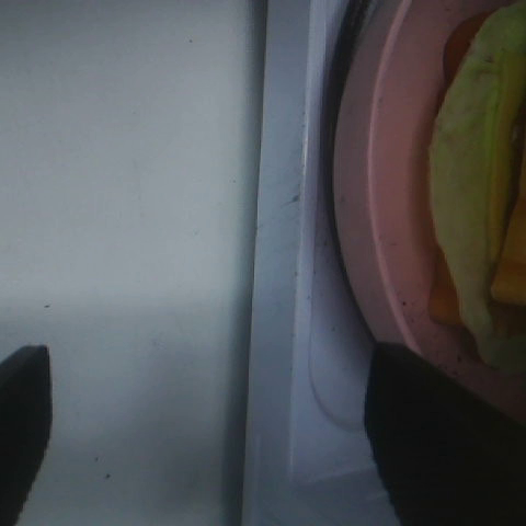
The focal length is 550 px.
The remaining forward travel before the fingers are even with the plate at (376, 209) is 6.1 cm.
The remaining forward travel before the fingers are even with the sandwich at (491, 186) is 10.8 cm.
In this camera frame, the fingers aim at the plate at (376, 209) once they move up.
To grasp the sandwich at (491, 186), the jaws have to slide right.
